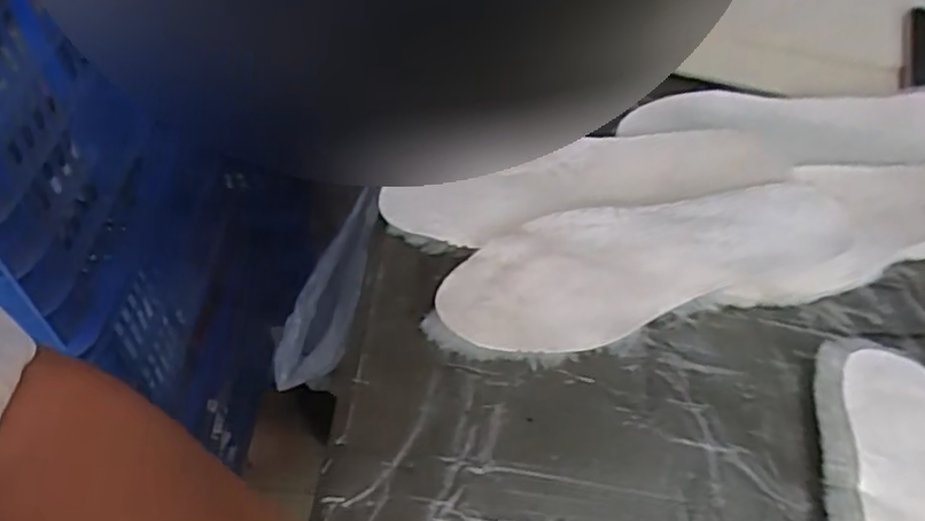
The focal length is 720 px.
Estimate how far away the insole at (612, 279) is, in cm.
46.4
